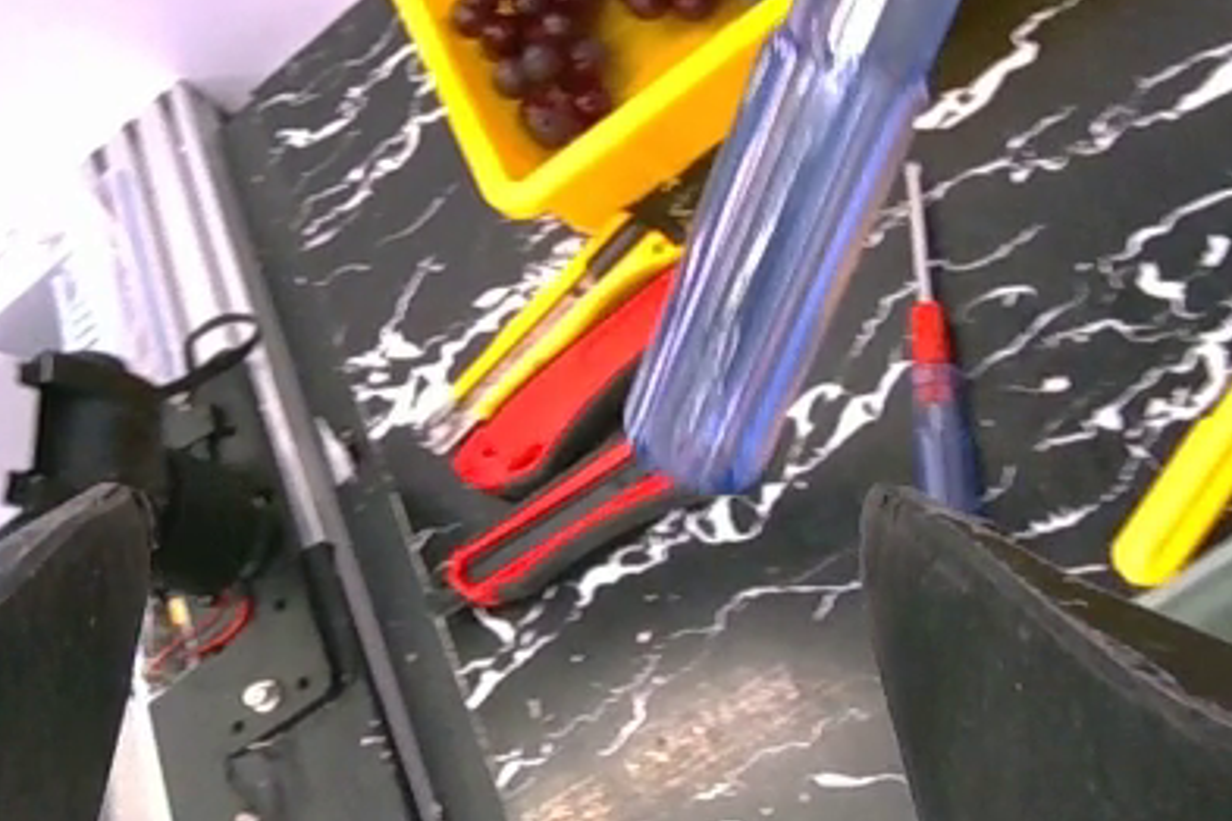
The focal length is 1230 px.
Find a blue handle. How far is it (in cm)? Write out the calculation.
Pixel: (794, 192)
Edges: (719, 159), (870, 221)
Span in the image = sqrt((870 - 719)^2 + (221 - 159)^2) = 163 px
Real span ≈ 2.3 cm
Distance from the camera = focal length * real span / span in the image = 1230 * 2.3 / 163 = 17.4 cm
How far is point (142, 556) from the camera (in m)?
0.145
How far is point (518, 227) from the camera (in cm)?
57.6
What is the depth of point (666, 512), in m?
0.483
